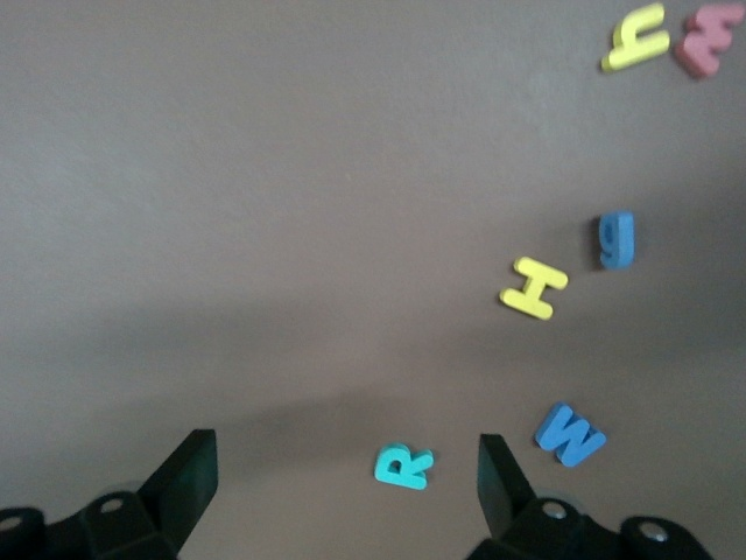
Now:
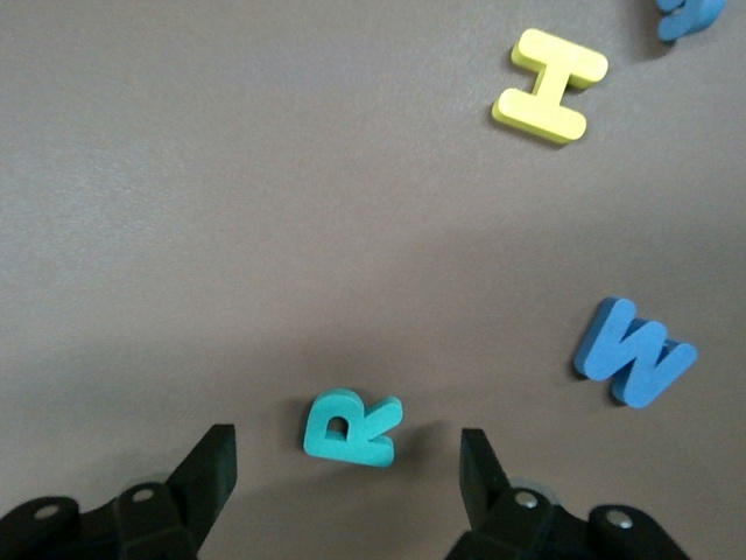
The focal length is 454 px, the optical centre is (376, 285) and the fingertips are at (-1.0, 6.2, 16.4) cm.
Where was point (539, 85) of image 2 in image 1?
[527, 288]
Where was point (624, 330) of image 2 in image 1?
[565, 423]
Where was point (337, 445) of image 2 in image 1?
[394, 475]
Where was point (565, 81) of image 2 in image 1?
[543, 287]
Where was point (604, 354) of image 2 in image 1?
[552, 435]
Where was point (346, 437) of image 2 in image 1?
[399, 471]
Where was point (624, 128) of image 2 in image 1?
[575, 312]
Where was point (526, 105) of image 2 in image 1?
[518, 299]
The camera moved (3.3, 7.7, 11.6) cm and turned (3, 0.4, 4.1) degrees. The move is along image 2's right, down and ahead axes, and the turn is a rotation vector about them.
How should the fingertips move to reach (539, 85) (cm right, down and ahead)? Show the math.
Match in image 1: (527, 288)
Lens distortion: small
Corrected for the turn = (527, 288) rotated by (-3, -0.4, -4.1) degrees = (524, 301)
Shift in y = 301 - 85 = 216 px
Pixels from centre = 301 - 285 = 16 px
Depth = (focal length * move down - pixels from centre * move ahead) / shift = (454 * 7.7 - 16 * 11.6) / 216 = (3495.8 - 185.6) / 216 = 3310.2 / 216 = 15.3 cm
Right of the camera = (x - centre x) * depth / focal length = (539 - 376) * 15.3 / 454 = 5.5 cm
Down from the camera = (y - centre y) * depth / focal length = (85 - 285) * 15.3 / 454 = -6.7 cm
From the fingertips = (right, down, depth) - fingertips = (5.5, -6.7, 15.3) - (-1.0, 6.2, 16.4) = (6.5, -12.9, -1.1) cm
Between the fingers? no
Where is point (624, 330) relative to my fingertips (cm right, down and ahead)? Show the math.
Match in image 1: (565, 423)
Lens distortion: small
Corrected for the turn = (565, 423) rotated by (-3, -0.4, -4.1) degrees = (575, 435)
Shift in y = 435 - 330 = 105 px
Pixels from centre = 435 - 285 = 150 px
Depth = (focal length * move down - pixels from centre * move ahead) / shift = (454 * 7.7 - 150 * 11.6) / 105 = (3495.8 - 1740) / 105 = 1755.8 / 105 = 16.7 cm
Right of the camera = (x - centre x) * depth / focal length = (624 - 376) * 16.7 / 454 = 9.1 cm
Down from the camera = (y - centre y) * depth / focal length = (330 - 285) * 16.7 / 454 = 1.7 cm
From the fingertips = (right, down, depth) - fingertips = (9.1, 1.7, 16.7) - (-1.0, 6.2, 16.4) = (10.1, -4.5, 0.3) cm
Between the fingers? no
